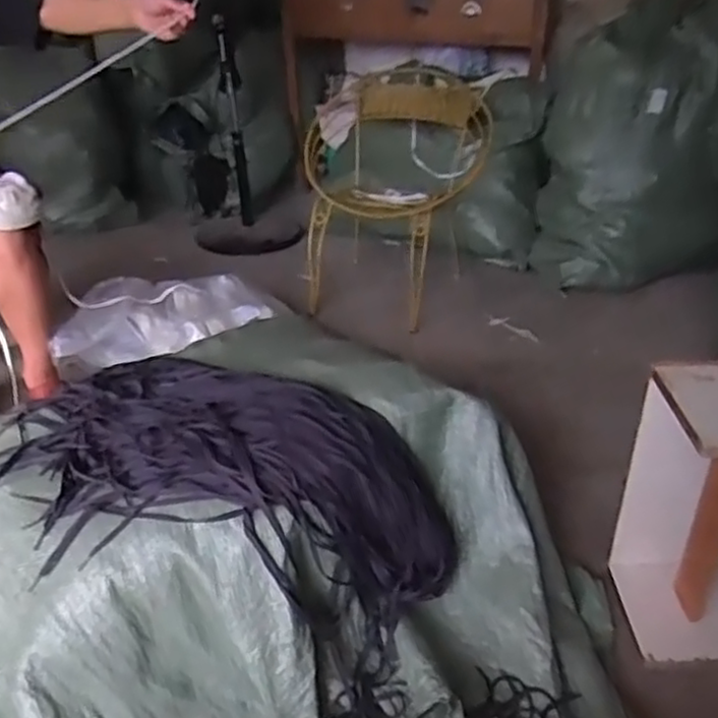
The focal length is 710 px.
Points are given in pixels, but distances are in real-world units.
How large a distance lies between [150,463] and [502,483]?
52.5 centimetres

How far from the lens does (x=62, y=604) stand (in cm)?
84.7

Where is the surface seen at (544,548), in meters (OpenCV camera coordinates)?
(0.303, 0.310, 1.118)

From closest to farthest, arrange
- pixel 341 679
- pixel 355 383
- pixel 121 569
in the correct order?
pixel 121 569
pixel 341 679
pixel 355 383

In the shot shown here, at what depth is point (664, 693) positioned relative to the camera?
1035mm

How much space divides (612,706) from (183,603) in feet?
1.968

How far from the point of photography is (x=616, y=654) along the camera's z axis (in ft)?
3.485

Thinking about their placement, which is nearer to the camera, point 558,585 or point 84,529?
point 84,529

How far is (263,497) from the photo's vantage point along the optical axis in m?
0.885

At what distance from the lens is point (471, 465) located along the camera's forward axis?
43.32 inches

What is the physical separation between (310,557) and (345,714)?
0.219m

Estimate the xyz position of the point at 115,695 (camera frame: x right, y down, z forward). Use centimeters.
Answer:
(-30.4, 42.1, 86.6)

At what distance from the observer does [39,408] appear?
1067 mm

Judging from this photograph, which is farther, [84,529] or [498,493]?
[498,493]

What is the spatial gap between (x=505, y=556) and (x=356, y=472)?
0.298m

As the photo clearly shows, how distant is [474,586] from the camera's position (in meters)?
1.074

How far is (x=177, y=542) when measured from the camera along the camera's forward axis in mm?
860

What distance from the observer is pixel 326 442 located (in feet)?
3.092

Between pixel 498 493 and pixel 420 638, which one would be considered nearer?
pixel 420 638

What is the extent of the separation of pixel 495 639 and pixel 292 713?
1.039 feet

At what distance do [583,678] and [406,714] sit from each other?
0.871ft

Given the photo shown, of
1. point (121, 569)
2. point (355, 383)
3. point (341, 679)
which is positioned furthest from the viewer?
point (355, 383)

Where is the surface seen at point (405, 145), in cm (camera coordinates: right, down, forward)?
(17.5, -78.3, 270.4)
